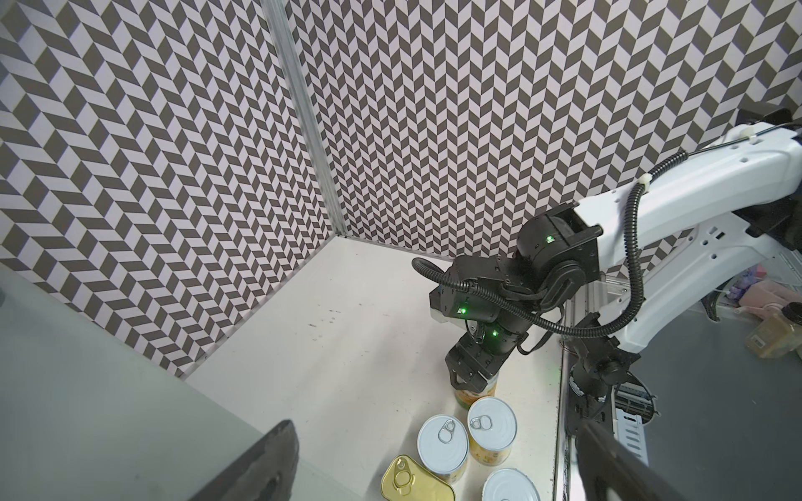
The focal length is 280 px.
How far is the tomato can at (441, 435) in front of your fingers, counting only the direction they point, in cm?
approximately 21.1 centimetres
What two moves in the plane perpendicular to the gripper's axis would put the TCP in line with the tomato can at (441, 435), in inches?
right by 0.6 inches; down by 11.8 inches
